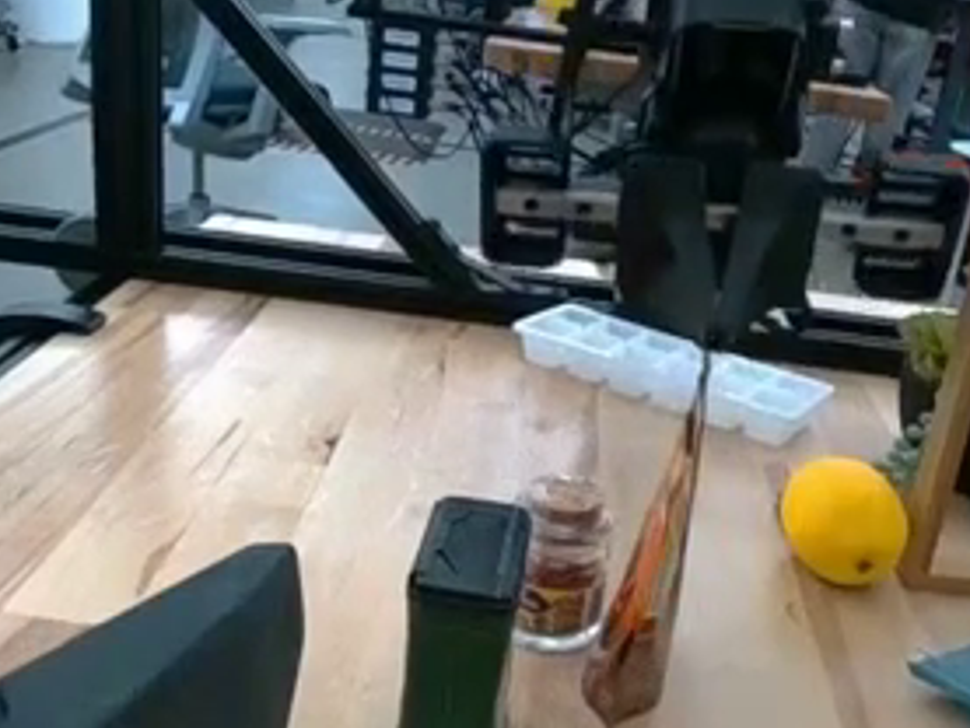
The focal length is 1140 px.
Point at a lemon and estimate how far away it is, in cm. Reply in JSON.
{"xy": [842, 519], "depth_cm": 48.2}
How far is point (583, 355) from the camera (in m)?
0.687
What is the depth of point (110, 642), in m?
0.081
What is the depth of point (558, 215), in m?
0.444
